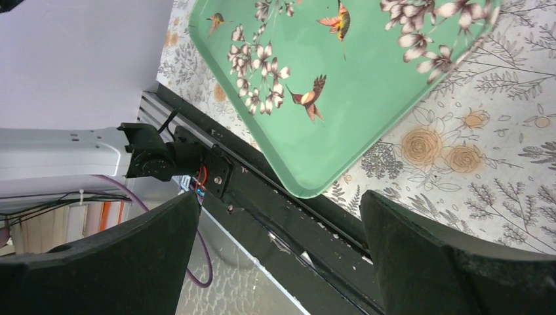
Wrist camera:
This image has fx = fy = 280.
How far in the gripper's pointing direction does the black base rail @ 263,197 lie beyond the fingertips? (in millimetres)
162 millimeters
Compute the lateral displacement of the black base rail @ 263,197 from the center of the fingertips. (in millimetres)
27 millimeters to the left
